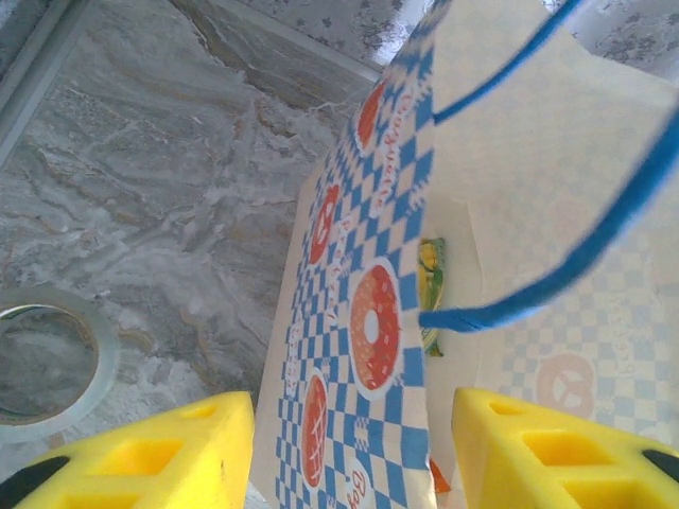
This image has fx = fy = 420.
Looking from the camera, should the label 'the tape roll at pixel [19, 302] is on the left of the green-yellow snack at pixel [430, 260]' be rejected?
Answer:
no
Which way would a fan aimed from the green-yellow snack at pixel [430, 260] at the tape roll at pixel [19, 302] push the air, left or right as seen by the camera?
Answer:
left
